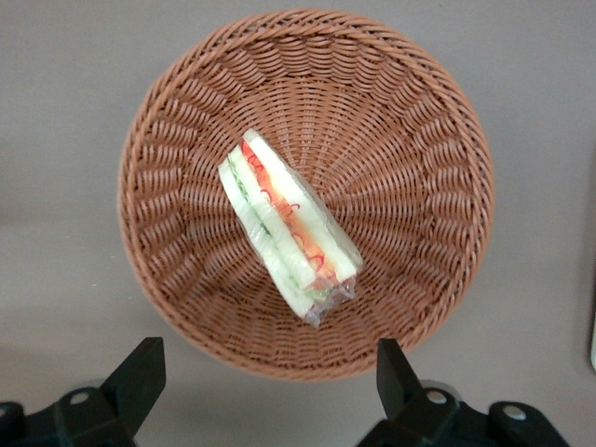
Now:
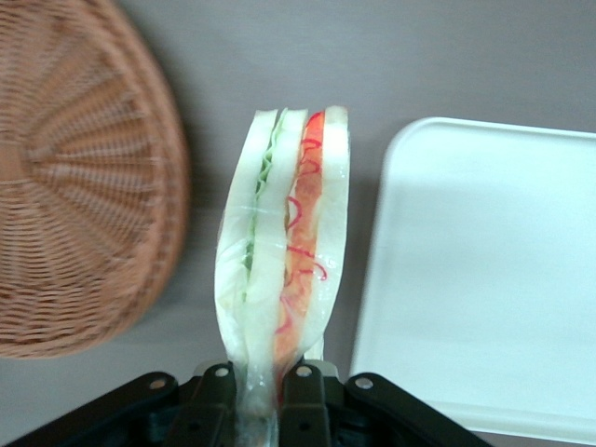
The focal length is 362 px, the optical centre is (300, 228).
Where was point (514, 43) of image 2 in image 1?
out of view
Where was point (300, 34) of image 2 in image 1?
[536, 65]
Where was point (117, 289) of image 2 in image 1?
[404, 300]
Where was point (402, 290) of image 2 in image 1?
out of view
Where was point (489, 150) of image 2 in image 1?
out of view
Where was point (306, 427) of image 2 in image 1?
on the gripper
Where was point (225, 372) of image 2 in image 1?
on the gripper
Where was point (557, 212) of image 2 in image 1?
out of view
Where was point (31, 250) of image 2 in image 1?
hidden
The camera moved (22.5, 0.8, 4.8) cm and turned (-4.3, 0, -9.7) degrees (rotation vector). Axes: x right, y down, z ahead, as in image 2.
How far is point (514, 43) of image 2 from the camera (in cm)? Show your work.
Match in image 1: out of view, so can't triangulate
Depth ≈ 24.6 cm
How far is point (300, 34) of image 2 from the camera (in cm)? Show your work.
Match in image 1: (536, 65)
Lens distortion: small
Corrected for the turn = (536, 65) rotated by (4.3, 0, 9.7) degrees = (571, 76)
Parallax in x = 571 − 300 = 271 px
Pixels from centre = 571 − 300 = 271 px
Depth = (focal length × move right − pixels from centre × move ahead) ÷ parallax = (362 × 22.5 − 271 × 4.8) ÷ 271 = (8145 − 1300.8) ÷ 271 = 6844.2 ÷ 271 = 25.3 cm
